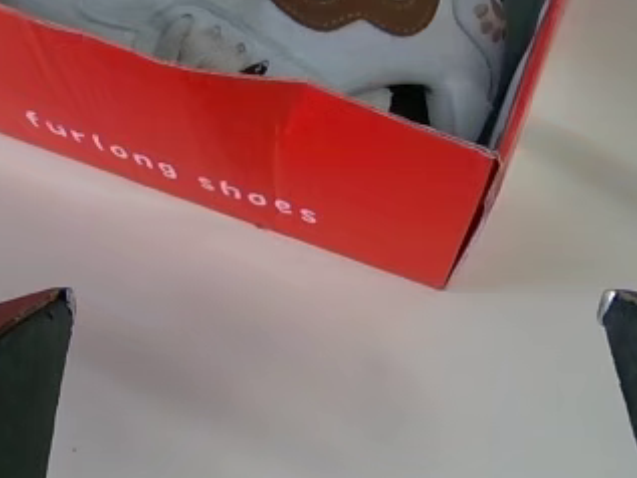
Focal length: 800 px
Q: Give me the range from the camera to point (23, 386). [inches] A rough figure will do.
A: 3 inches
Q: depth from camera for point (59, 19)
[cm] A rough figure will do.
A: 21 centimetres
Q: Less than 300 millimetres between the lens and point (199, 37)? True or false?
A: true
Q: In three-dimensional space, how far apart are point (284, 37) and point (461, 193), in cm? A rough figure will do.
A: 6 centimetres
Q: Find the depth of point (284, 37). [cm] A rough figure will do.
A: 21 centimetres
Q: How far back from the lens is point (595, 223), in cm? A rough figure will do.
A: 24 centimetres
